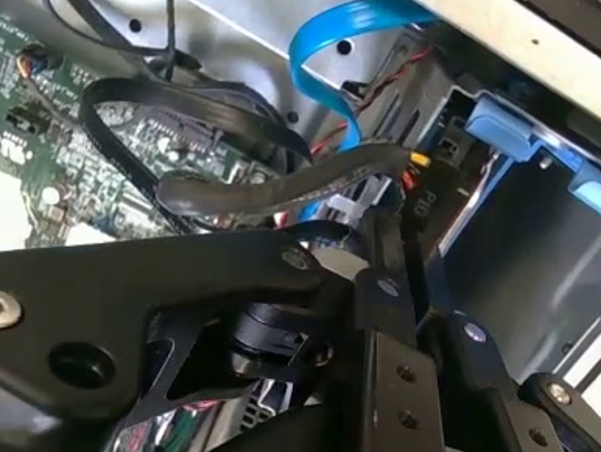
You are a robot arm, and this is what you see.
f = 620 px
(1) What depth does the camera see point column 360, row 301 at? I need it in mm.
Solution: approx. 112mm
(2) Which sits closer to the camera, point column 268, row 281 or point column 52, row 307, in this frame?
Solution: point column 52, row 307
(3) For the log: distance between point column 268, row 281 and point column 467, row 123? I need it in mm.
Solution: approx. 73mm
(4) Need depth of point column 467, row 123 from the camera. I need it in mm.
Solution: approx. 149mm
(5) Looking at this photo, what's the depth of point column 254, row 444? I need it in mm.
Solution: approx. 78mm
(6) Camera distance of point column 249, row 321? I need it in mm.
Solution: approx. 107mm
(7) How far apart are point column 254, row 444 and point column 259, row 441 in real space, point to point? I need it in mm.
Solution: approx. 1mm
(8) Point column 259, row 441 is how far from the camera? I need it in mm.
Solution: approx. 79mm
